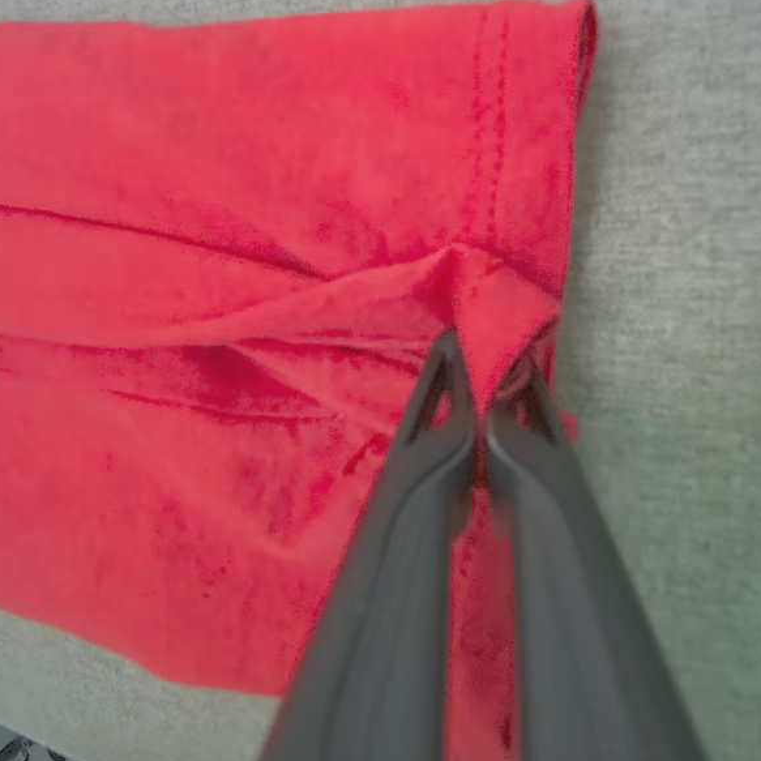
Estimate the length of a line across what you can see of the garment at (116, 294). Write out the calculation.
Real span ≈ 14.5 cm
Edges: (116, 24), (116, 653)
Apparent span = 653 - 24 = 629 px
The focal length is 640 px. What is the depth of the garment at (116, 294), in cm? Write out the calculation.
Distance = focal length * real span / apparent span = 640 * 14.5 / 629 = 14.8 cm
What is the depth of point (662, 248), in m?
0.101
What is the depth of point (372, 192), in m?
0.115
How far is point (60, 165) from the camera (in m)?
0.144
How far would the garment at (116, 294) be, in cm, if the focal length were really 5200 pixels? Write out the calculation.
Distance = focal length * real span / apparent span = 5200 * 14.5 / 629 = 119.9 cm
